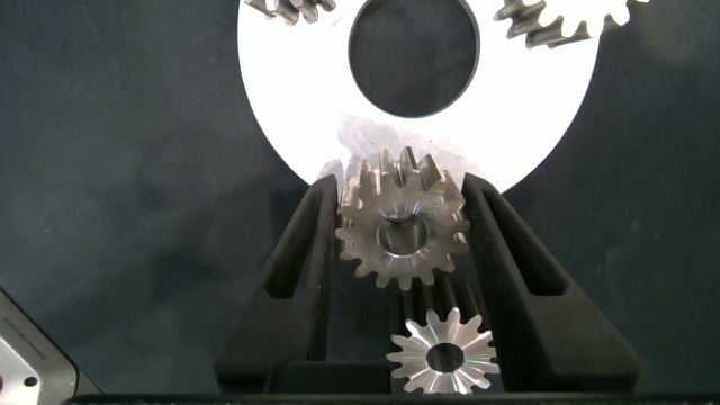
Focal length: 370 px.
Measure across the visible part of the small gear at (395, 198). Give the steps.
Actual size ≈ 4.5 cm
Opposite edges: (386, 150), (412, 278)
Size in pixels = √((412 − 386)² + (278 − 150)²) = 131 px
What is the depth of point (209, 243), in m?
0.179
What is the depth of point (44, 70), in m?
0.158
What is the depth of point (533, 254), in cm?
8.7
